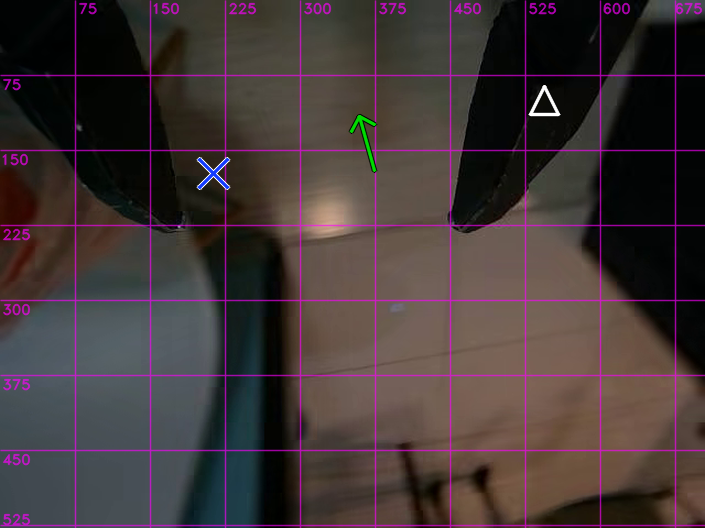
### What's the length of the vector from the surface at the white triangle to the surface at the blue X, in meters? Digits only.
0.880

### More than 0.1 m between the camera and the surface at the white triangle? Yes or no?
no

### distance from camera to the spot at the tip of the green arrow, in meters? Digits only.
0.855

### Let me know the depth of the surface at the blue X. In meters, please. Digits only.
0.882

